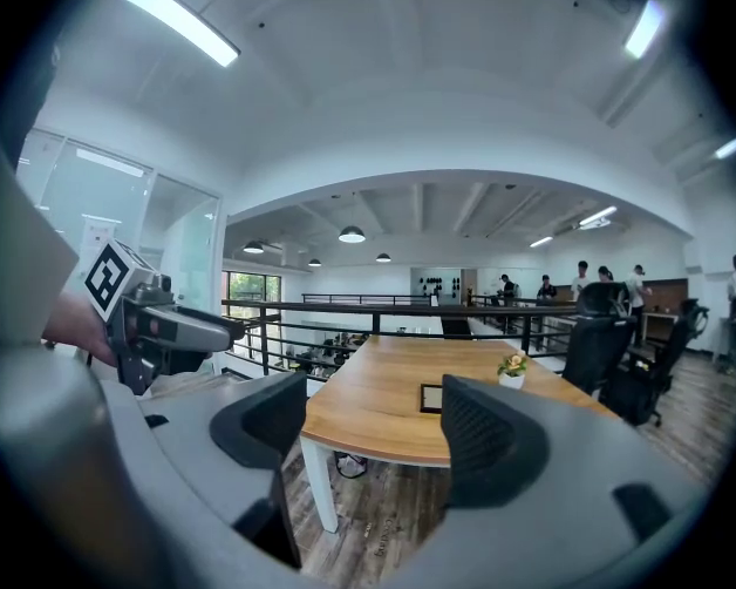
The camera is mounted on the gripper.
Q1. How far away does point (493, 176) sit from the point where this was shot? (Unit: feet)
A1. ~3.9 feet

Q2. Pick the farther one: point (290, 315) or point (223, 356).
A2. Point (290, 315)

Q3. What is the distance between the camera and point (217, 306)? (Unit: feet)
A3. ~6.1 feet

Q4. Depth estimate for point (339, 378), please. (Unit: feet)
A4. ~2.2 feet

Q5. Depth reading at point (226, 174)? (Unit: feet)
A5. ~5.6 feet

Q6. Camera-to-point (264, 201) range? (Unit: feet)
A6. ~5.8 feet

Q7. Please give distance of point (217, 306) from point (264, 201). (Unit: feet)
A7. ~4.7 feet

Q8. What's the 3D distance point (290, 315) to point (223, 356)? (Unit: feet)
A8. ~15.8 feet

